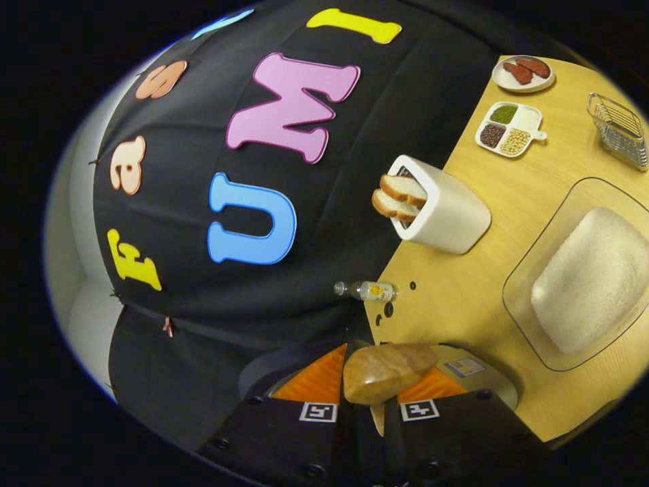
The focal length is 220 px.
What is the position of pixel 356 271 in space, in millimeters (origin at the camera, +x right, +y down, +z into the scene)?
(112, 113, 754)

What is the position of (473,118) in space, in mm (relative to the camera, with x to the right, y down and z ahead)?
(384, -405, 392)

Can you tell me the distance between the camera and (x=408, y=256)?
0.621 m

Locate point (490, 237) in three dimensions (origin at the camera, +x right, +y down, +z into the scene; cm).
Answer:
(32.2, -1.7, 33.3)

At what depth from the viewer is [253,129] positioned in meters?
0.487

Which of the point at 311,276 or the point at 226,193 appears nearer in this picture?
the point at 226,193

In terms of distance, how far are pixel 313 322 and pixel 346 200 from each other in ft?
2.068

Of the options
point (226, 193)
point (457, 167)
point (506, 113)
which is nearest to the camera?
point (506, 113)

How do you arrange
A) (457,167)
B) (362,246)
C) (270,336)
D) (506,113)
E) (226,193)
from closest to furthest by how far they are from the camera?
(506,113) < (457,167) < (226,193) < (362,246) < (270,336)

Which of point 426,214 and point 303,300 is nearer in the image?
point 426,214

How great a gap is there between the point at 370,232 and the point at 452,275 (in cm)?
32.2

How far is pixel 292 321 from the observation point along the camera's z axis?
0.902 meters

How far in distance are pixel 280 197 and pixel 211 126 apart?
344 millimetres

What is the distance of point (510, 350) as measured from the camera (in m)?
0.215

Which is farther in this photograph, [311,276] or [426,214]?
[311,276]

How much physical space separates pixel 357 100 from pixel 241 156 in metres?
0.359

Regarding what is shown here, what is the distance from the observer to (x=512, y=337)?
8.85 inches

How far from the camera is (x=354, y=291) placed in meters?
0.607

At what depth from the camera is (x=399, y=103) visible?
0.464 meters

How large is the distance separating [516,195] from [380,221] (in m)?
0.428

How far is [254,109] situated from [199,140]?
0.190 meters

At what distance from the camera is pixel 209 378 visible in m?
0.787

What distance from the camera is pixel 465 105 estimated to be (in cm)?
44.5
